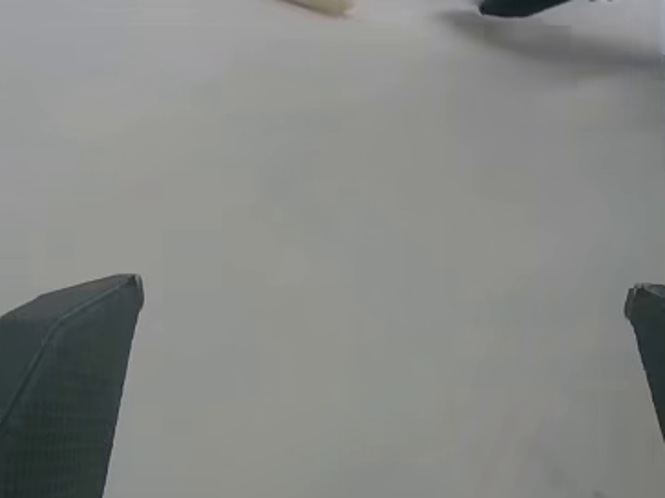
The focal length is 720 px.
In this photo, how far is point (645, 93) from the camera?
41.0 centimetres

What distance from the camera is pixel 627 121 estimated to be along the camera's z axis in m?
0.377

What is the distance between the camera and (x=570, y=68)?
42.3 centimetres

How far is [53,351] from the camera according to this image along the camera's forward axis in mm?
72

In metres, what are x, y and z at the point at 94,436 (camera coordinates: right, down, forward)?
(-0.027, 0.021, 0.081)

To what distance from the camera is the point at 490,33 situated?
1.478ft

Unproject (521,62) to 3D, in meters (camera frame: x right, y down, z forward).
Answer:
(0.109, -0.108, 0.418)

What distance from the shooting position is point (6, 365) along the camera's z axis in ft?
0.222

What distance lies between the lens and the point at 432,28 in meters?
0.440

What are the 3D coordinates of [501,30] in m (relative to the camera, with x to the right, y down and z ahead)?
(0.108, -0.140, 0.459)

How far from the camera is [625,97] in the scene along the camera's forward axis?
0.401 m

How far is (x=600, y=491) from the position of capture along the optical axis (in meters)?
0.185
